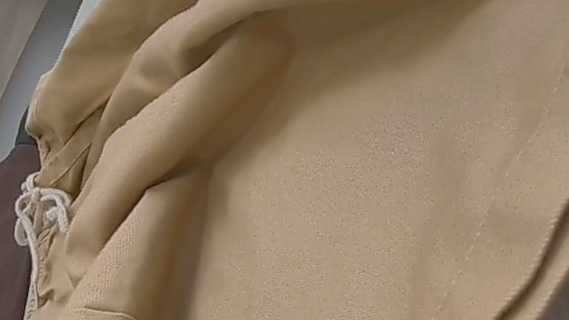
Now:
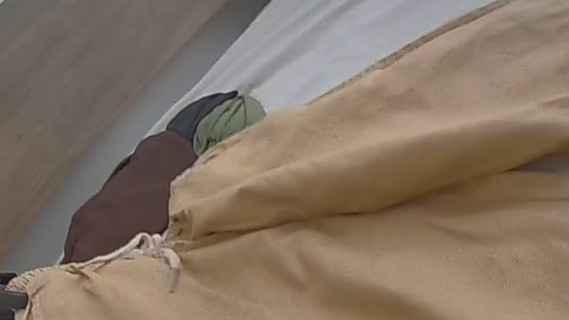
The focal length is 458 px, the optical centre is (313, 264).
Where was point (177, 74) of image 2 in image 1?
[21, 93]
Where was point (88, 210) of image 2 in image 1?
out of view
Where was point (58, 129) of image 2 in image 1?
out of view
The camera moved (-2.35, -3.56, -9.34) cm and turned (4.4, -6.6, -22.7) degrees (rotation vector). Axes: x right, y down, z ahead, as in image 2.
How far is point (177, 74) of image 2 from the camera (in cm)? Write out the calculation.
Match in image 1: (21, 93)
Lens distortion: too large to triangulate
Depth ~ 112.9 cm
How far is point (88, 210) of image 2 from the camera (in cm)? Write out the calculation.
Match in image 1: out of view, so can't triangulate
Depth ~ 62.0 cm
